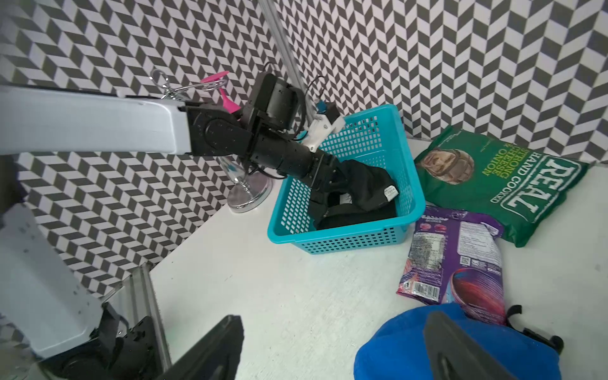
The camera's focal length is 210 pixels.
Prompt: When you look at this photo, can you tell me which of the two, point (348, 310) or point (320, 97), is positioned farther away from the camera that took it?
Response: point (320, 97)

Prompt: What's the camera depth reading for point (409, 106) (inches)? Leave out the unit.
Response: 21.1

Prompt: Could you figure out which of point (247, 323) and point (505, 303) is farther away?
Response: point (247, 323)

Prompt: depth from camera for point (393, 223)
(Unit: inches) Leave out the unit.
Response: 12.0

